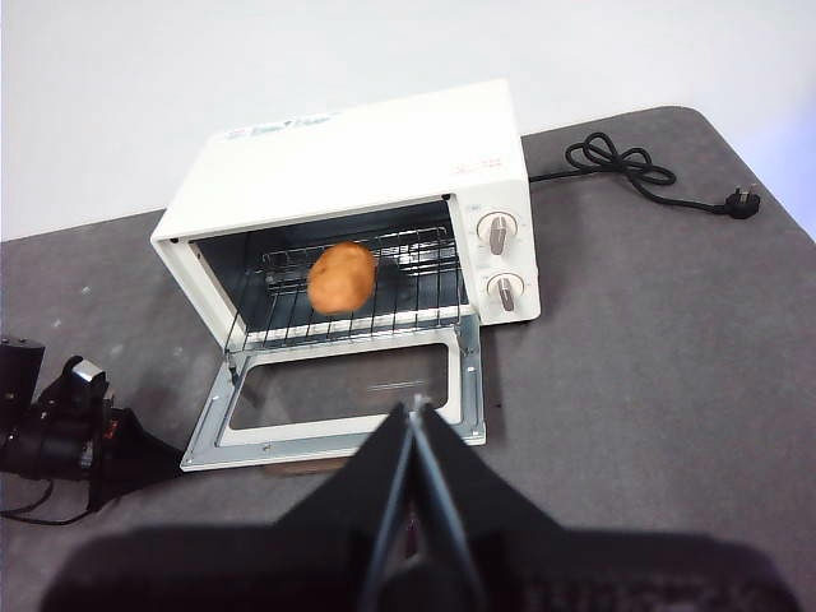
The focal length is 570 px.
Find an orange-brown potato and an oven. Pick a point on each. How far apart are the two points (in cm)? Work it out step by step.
Orange-brown potato: at (341, 274), depth ~ 57.0 cm
Oven: at (417, 179), depth ~ 52.4 cm
Offset in the image plane ~ 11.4 cm
Depth offset = 57.0 - 52.4 = 4.6 cm
Total distance = sqrt(offset in the image plane**2 + depth offset**2) = sqrt(11.4**2 + 4.6**2) = 12.3 cm
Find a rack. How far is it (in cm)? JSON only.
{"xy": [417, 293], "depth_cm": 65.3}
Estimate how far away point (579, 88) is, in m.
0.899
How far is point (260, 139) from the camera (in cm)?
65.3
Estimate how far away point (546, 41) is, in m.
0.848
